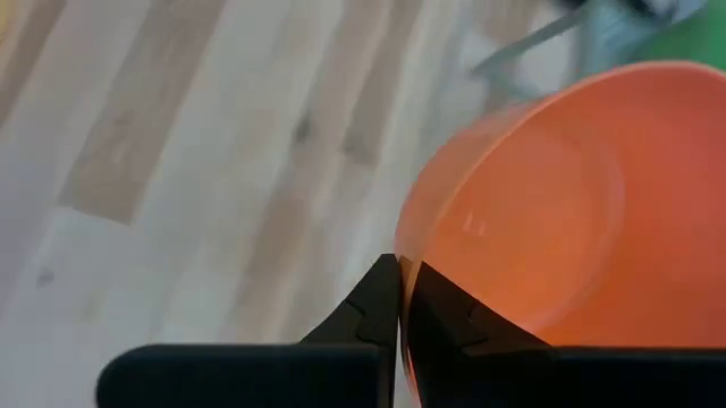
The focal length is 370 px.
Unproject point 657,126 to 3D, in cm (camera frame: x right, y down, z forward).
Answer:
(9.3, -2.6, 11.7)

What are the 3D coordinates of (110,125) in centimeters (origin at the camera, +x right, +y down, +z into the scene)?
(-18.1, -5.9, 25.9)

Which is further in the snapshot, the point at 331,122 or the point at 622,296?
the point at 331,122

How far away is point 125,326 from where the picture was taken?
0.261m

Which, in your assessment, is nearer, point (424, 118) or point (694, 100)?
point (694, 100)

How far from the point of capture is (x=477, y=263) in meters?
0.136

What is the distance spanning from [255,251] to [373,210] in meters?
0.109

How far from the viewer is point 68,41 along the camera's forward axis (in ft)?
0.822

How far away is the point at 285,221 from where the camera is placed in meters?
0.307

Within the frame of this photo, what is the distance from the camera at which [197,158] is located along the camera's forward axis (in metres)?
0.282

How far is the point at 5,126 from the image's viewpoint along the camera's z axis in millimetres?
237

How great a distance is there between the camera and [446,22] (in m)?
0.374

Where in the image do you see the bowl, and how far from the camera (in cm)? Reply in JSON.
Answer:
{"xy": [522, 238], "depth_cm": 13.8}

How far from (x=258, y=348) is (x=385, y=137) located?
12.62 inches

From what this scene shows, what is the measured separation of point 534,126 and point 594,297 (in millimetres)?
74

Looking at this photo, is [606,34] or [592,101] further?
[606,34]

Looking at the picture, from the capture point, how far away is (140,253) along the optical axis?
0.265 meters

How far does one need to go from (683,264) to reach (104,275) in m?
0.323
